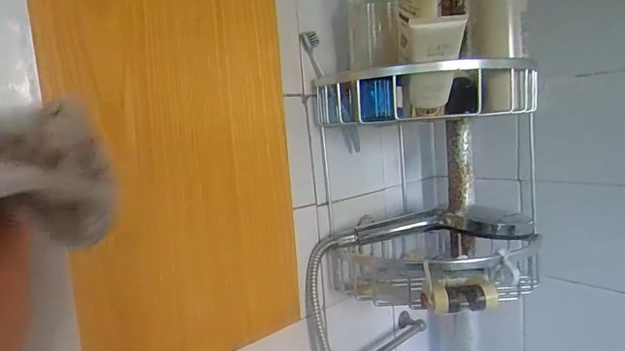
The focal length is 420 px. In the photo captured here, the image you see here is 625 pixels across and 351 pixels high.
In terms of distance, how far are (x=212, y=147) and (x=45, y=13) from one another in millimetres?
179

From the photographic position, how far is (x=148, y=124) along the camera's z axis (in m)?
0.394

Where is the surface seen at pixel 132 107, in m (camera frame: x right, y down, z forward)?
(-0.164, -0.061, 0.384)

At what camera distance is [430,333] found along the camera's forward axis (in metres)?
0.745

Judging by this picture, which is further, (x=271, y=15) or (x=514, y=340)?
(x=514, y=340)

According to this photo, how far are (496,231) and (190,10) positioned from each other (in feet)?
1.450

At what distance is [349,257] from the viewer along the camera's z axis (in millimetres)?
568

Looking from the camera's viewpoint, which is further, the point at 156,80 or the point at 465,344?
the point at 465,344

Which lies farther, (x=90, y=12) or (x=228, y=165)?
(x=228, y=165)

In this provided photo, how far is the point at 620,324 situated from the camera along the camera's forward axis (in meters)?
0.595

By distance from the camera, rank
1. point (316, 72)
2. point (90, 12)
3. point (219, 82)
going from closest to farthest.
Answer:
1. point (90, 12)
2. point (219, 82)
3. point (316, 72)

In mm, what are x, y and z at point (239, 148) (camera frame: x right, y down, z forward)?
(-79, -29, 456)

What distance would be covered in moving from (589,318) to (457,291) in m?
0.296

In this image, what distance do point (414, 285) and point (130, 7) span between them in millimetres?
445

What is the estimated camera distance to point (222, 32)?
44.0 centimetres

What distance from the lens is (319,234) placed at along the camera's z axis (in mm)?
582

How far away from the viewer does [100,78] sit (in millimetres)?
365

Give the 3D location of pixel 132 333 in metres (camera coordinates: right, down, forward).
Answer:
(-0.167, 0.146, 0.393)

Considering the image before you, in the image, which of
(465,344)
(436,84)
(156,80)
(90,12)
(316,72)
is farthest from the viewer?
(465,344)

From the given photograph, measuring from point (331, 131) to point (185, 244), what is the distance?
0.256 meters

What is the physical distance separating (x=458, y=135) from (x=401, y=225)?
18.6 cm

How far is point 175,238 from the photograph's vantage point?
416mm

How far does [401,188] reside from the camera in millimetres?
693
